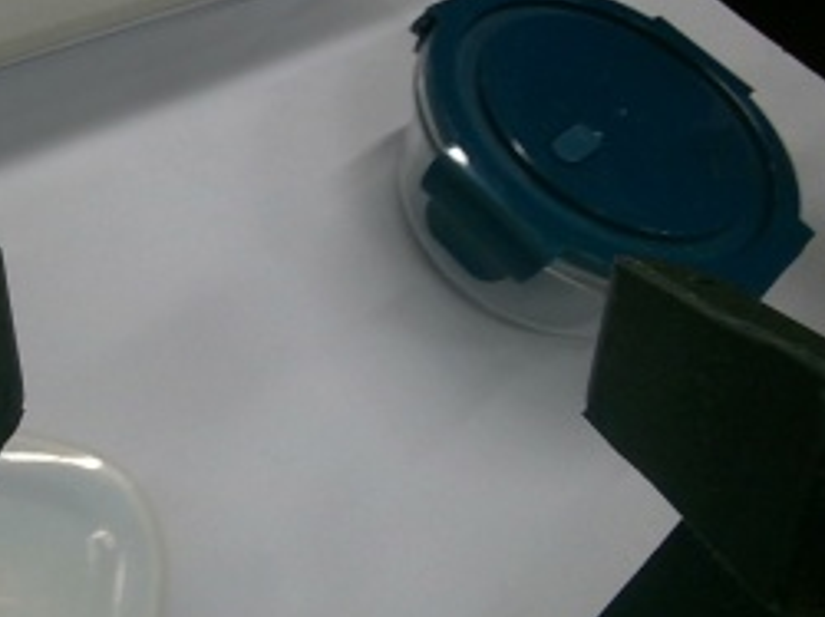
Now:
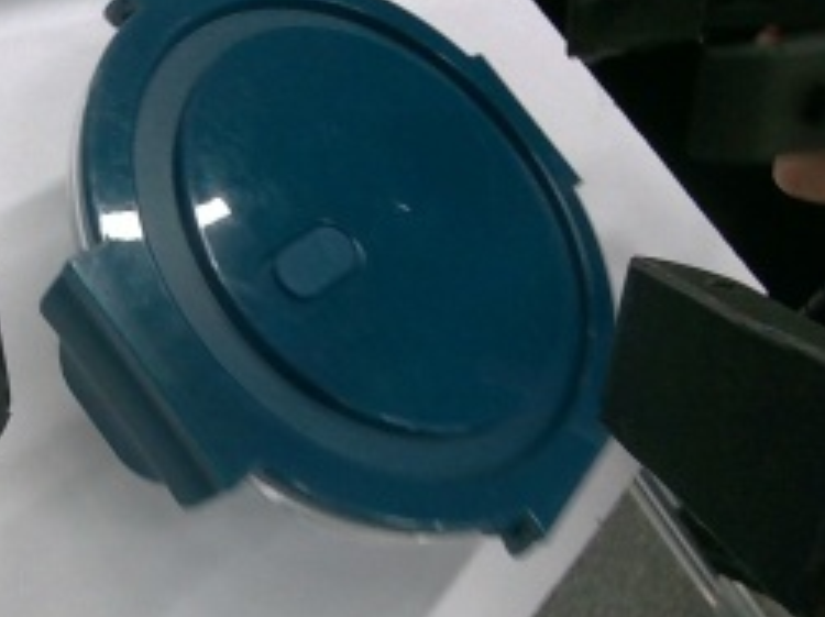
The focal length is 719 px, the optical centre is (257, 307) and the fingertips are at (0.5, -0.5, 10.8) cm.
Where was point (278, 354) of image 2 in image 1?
[564, 195]
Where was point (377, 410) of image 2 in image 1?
[637, 224]
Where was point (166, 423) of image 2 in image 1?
[509, 230]
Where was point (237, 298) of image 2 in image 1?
[534, 166]
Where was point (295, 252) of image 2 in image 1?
[562, 139]
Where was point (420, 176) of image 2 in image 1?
[631, 92]
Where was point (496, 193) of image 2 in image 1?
[687, 96]
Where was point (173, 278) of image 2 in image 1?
[496, 158]
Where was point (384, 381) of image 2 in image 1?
[636, 208]
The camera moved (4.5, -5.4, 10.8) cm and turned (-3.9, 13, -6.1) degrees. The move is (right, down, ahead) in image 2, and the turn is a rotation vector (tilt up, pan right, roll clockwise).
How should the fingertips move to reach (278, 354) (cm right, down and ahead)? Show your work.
Same point in image 1: (564, 195)
Lens distortion: small
With the camera's turn undone = (564, 195) rotated by (3.9, -13, 6.1) degrees = (400, 177)
Parallax in y = 177 - 354 = -177 px
Pixels from centre = 177 - 307 = -130 px
Depth = (focal length · move down - pixels from centre · move ahead) / parallax = (719 · (-5.4) - (-130) · 10.8) / (-177) = (-3882.6 - (-1404)) / (-177) = -2478.6 / (-177) = 14.0 cm
Right of the camera = (x - centre x) · depth / focal length = (278 - 257) · 14.0 / 719 = 0.4 cm
Down from the camera = (y - centre y) · depth / focal length = (354 - 307) · 14.0 / 719 = 0.9 cm
From the fingertips = (right, down, depth) - fingertips = (0.4, 0.9, 14.0) - (0.5, -0.5, 10.8) = (-0.1, 1.4, 3.2) cm
Between the fingers? no
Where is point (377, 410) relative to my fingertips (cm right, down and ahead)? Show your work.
Same point in image 1: (637, 224)
Lens distortion: small
With the camera's turn undone = (637, 224) rotated by (3.9, -13, 6.1) degrees = (458, 213)
Parallax in y = 213 - 410 = -197 px
Pixels from centre = 213 - 307 = -94 px
Depth = (focal length · move down - pixels from centre · move ahead) / parallax = (719 · (-5.4) - (-94) · 10.8) / (-197) = (-3882.6 - (-1015.2)) / (-197) = -2867.4 / (-197) = 14.6 cm
Right of the camera = (x - centre x) · depth / focal length = (377 - 257) · 14.6 / 719 = 2.4 cm
Down from the camera = (y - centre y) · depth / focal length = (410 - 307) · 14.6 / 719 = 2.1 cm
From the fingertips = (right, down, depth) - fingertips = (2.4, 2.1, 14.6) - (0.5, -0.5, 10.8) = (1.9, 2.6, 3.8) cm
Between the fingers? no
